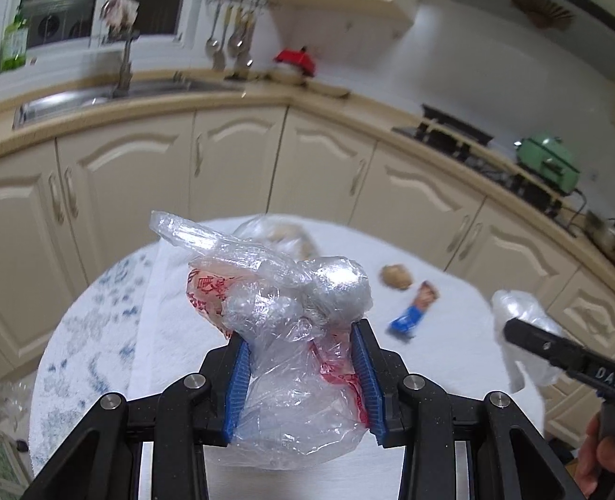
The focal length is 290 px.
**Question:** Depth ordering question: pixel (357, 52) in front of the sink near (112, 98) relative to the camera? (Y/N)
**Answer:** N

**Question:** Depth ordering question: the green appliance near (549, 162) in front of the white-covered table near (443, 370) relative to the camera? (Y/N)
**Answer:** N

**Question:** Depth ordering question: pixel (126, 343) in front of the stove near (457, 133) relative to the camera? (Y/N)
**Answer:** Y

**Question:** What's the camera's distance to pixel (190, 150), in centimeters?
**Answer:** 87.4 centimeters

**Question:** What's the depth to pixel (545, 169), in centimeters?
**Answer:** 70.4 centimeters

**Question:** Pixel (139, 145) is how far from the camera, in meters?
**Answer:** 0.723 meters

